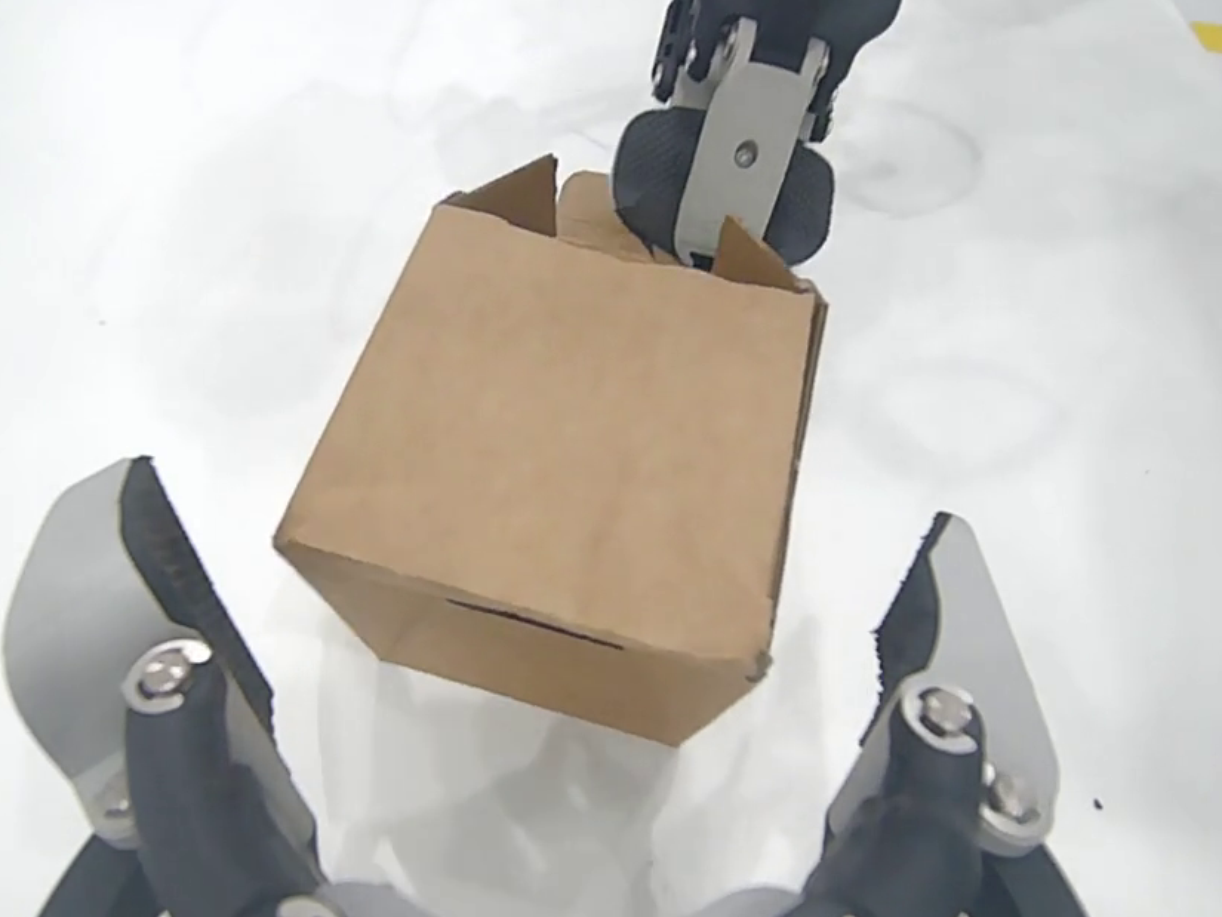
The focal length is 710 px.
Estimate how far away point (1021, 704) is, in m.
0.087
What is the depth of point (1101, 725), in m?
0.184
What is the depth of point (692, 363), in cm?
12.6
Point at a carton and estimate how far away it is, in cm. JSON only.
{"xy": [562, 459], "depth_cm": 11.7}
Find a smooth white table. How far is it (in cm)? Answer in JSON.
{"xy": [30, 209], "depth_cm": 25.3}
